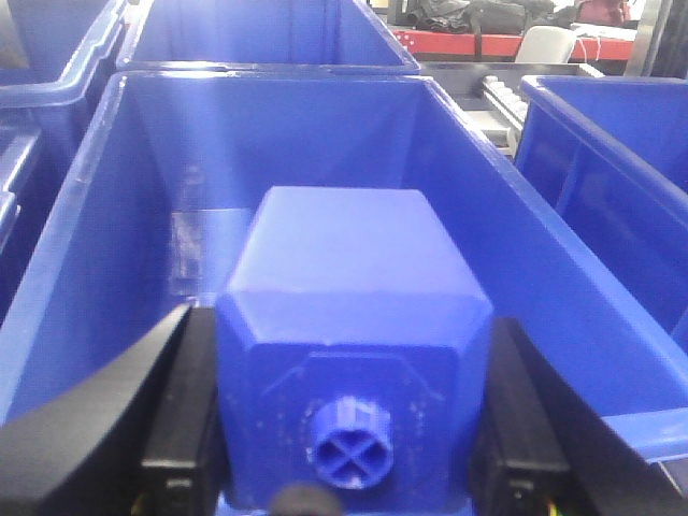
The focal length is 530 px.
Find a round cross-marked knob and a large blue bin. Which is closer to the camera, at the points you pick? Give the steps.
Round cross-marked knob: at (352, 457), depth ≈ 8.0 cm
Large blue bin: at (338, 37), depth ≈ 96.8 cm
Depths: 8.0 < 96.8
Closer to the camera: round cross-marked knob
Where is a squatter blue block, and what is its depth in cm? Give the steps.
Pixel: (355, 311)
Opposite edges: (218, 346), (487, 352)
Apparent size = √((487 − 218)² + (352 − 346)²) = 269 px
True size ≈ 4.1 cm
Distance = focal length × true size ÷ apparent size = 530 × 4.1 ÷ 269 = 8.1 cm
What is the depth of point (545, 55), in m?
2.14
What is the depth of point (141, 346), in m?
0.10
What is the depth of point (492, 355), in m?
0.10
